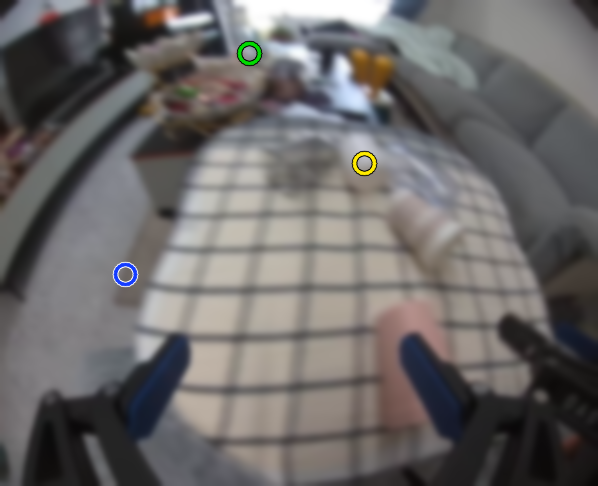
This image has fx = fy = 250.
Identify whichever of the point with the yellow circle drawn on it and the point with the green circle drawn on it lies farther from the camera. the point with the green circle drawn on it
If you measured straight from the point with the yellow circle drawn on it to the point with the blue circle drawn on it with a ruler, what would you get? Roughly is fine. around 903 mm
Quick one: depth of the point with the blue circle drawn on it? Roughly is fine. around 792 mm
